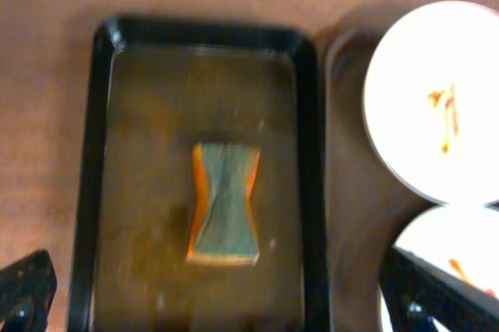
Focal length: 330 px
Q1. Left or right of the gripper: the black tray at (127, 35)?
A1. left

Q2. In the hand cam, gripper up or down to aim squarely at the black tray at (127, 35)?
A2. up

Q3. Distance the end effector must still advance to draw level with the black tray at (127, 35), in meters? Digits only.
A3. 0.240

